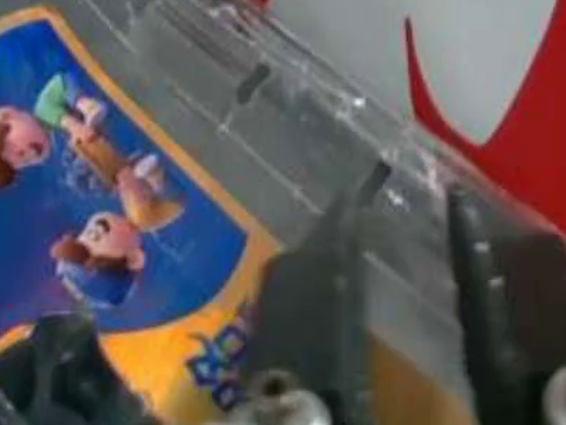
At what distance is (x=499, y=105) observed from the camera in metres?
0.266

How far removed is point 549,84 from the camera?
25.2 cm

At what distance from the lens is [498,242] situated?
12.1 centimetres

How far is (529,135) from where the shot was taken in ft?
0.851

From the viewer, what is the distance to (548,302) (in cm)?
10.7

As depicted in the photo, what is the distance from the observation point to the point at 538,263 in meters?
0.114

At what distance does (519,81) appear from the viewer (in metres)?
0.259
